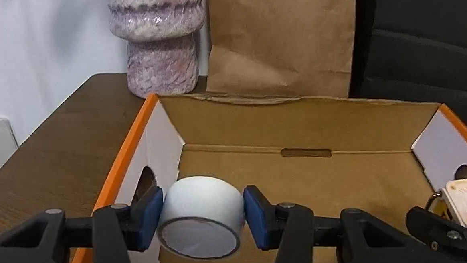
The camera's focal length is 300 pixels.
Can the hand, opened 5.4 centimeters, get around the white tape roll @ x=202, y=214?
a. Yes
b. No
a

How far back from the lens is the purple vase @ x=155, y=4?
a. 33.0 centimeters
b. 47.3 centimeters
a

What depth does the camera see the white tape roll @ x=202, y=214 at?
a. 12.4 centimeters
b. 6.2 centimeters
a

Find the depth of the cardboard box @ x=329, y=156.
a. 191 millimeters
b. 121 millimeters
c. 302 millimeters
c

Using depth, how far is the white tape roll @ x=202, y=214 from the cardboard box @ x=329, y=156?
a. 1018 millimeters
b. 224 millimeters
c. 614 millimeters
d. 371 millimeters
b

